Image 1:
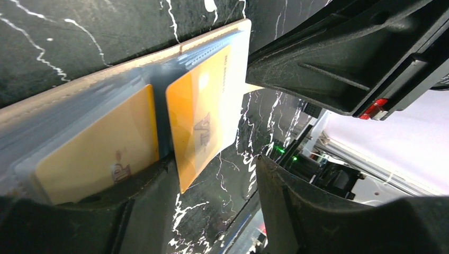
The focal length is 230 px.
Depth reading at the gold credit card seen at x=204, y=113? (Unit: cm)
It's roughly 13.2 centimeters from the lens.

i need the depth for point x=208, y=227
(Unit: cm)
30.1 centimeters from the camera.

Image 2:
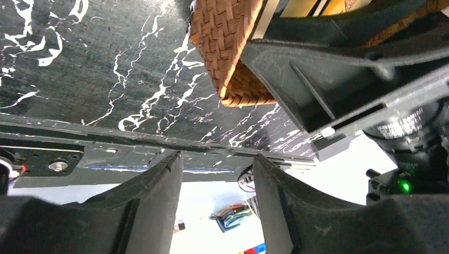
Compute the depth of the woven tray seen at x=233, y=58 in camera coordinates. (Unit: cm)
The camera is 14.9 centimeters from the woven tray seen at x=233, y=58.

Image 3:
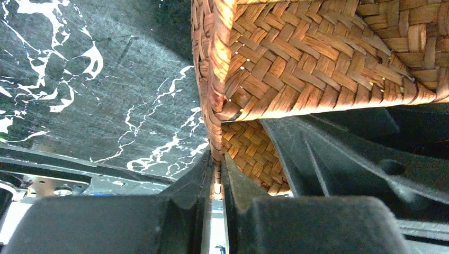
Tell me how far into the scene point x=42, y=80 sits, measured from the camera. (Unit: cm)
Roughly 15.3 centimeters from the viewpoint.

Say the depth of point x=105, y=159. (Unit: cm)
It's about 25.3 centimeters away.

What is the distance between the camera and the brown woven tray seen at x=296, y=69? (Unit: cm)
10.4 centimeters, roughly.

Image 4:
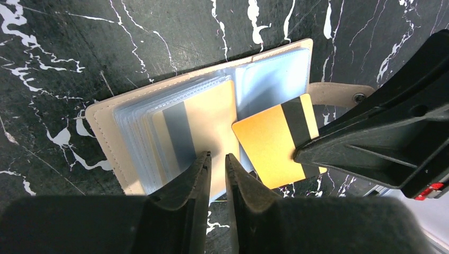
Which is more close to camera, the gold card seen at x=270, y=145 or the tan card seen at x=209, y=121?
The nearer one is the tan card.

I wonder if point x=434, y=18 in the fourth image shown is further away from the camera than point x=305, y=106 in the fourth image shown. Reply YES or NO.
YES

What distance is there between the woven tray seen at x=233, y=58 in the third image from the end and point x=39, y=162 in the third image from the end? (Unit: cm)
approx 28.8 centimeters

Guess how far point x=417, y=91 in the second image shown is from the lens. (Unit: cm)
13.6 centimeters, roughly.

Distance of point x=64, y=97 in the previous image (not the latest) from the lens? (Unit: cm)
16.8 centimeters from the camera.

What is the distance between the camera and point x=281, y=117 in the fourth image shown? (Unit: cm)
It's about 15.3 centimeters away.

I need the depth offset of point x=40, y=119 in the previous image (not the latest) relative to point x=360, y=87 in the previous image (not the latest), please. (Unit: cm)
8.4 centimeters.

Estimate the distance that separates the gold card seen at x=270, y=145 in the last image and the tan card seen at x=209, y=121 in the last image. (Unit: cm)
Roughly 5.2 centimeters in a straight line.

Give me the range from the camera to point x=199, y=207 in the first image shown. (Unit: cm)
Maybe 24.1 centimeters.

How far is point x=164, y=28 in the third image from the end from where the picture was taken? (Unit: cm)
Somewhere near 19.4 centimeters.

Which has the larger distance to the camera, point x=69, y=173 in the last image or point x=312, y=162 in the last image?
Point x=312, y=162 in the last image, it's more distant.

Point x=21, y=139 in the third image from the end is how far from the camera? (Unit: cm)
I'd estimate 25.0 centimeters.

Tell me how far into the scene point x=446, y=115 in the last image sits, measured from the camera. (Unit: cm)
It's 13.4 centimeters away.

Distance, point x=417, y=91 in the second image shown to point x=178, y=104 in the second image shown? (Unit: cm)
Approximately 22.9 centimeters.

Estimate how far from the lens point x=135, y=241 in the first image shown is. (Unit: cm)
7.4 centimeters, roughly.

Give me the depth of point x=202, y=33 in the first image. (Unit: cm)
About 12.0 centimeters from the camera.

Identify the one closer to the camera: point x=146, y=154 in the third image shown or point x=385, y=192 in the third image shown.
That would be point x=385, y=192 in the third image shown.

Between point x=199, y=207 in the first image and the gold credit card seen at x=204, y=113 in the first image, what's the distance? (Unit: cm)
Roughly 14.3 centimeters.

